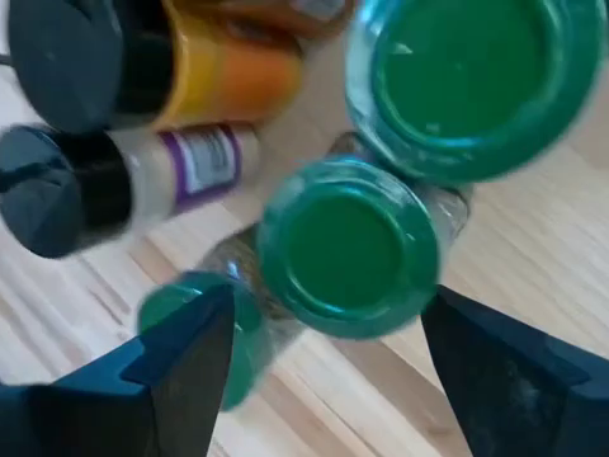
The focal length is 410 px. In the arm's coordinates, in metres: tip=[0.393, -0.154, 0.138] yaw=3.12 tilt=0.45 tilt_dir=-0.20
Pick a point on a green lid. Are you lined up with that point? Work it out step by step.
Green lid: at (350, 262)
Where the gripper would land: (332, 299)
Offset right in the picture ≈ 0.007 m
Offset up in the picture ≈ 0.015 m
Picture right, in the arm's axes = (cos(yaw), sin(yaw)) = (cos(3.12), sin(3.12)) = (-1.000, 0.022)
Picture up, in the arm's axes = (-sin(yaw), cos(yaw)) = (-0.022, -1.000)
Move = offset right × picture right + offset up × picture up = 0.007 × (-1.000, 0.022) + 0.015 × (-0.022, -1.000) = (-0.007, -0.015) m
Target = tip + move = (0.393, -0.154) + (-0.007, -0.015) = (0.386, -0.169) m
Length of the move = √((-0.007)² + (-0.015)²) = 0.017 m
Lined up (within 0.02 m)? 0.017 < 0.02, so yes
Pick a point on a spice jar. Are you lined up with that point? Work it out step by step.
Spice jar: at (94, 185)
Where the gripper would land: (332, 299)
Offset right in the picture ≈ -0.082 m
Offset up in the picture ≈ 0.025 m
Picture right, in the arm's axes = (cos(yaw), sin(yaw)) = (cos(3.12), sin(3.12)) = (-1.000, 0.022)
Picture up, in the arm's axes = (-sin(yaw), cos(yaw)) = (-0.022, -1.000)
Move = offset right × picture right + offset up × picture up = -0.082 × (-1.000, 0.022) + 0.025 × (-0.022, -1.000) = (0.081, -0.027) m
Target = tip + move = (0.393, -0.154) + (0.081, -0.027) = (0.474, -0.181) m
Length of the move = √(0.081² + (-0.027)²) = 0.085 m
Lined up (within 0.02 m)? 0.085 ≥ 0.02, so no
